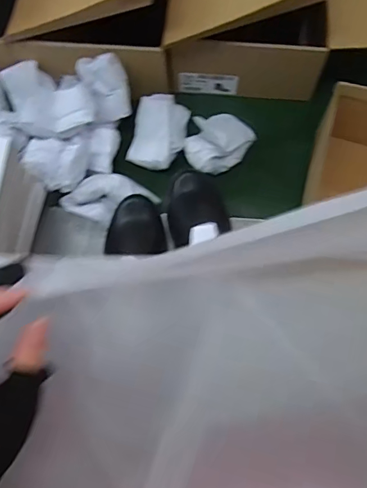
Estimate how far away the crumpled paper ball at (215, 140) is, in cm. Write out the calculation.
Edge pixels: (184, 141), (255, 141)
Real size ≈ 11.6 cm
Size in the image = 255 - 184 = 71 px
Focal length ≈ 450 px
Depth = focal length × real size / size in the image = 450 × 11.6 / 71 = 73.5 cm
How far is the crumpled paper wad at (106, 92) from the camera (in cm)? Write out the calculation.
Edge pixels: (95, 56), (120, 120)
Real size ≈ 10.9 cm
Size in the image = √((120 - 95)² + (120 - 56)²) = 69 px
Depth = focal length × real size / size in the image = 450 × 10.9 / 69 = 71.1 cm
